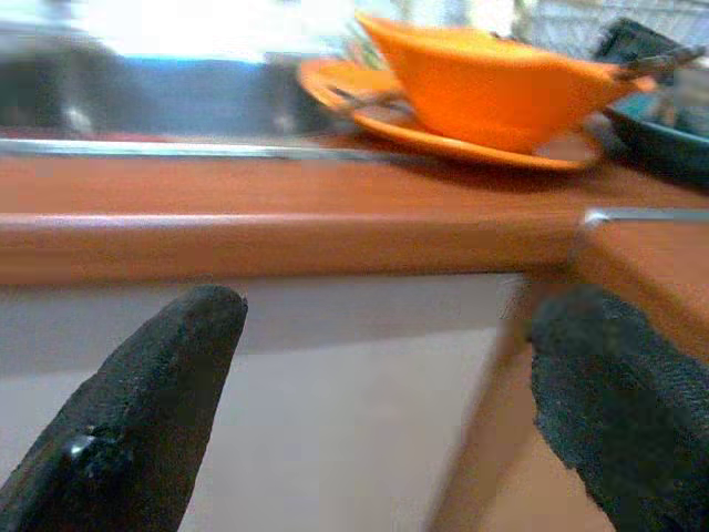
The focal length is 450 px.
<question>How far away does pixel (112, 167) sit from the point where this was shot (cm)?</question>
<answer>The camera is 23.6 cm from pixel (112, 167).</answer>
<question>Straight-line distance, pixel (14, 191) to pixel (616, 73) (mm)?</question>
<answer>About 298 mm, straight-line.</answer>
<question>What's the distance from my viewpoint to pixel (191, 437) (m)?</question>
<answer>I'd estimate 0.075 m.</answer>
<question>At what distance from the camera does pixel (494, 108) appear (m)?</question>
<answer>About 0.255 m from the camera.</answer>
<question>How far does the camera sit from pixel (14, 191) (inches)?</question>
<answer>I'd estimate 8.0 in.</answer>
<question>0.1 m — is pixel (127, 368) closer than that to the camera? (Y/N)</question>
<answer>Y</answer>
